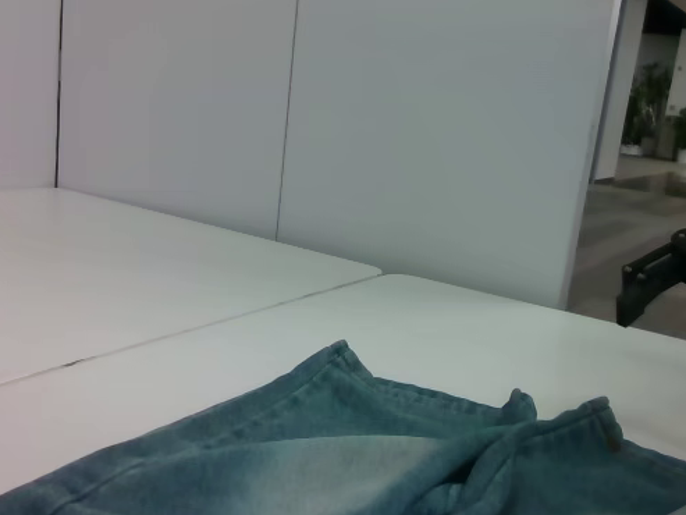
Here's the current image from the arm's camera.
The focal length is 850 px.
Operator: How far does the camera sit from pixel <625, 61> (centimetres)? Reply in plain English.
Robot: The depth of pixel <625, 61> is 509.4 centimetres.
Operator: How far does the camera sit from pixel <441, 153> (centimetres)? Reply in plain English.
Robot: The depth of pixel <441, 153> is 99.4 centimetres.
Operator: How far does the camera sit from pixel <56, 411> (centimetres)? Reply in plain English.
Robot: The depth of pixel <56, 411> is 53.0 centimetres.
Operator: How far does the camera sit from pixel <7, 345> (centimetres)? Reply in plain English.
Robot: The depth of pixel <7, 345> is 63.0 centimetres.
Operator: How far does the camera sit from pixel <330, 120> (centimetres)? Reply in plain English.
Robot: The depth of pixel <330, 120> is 106.3 centimetres.
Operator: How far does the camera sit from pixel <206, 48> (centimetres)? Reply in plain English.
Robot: The depth of pixel <206, 48> is 113.9 centimetres.
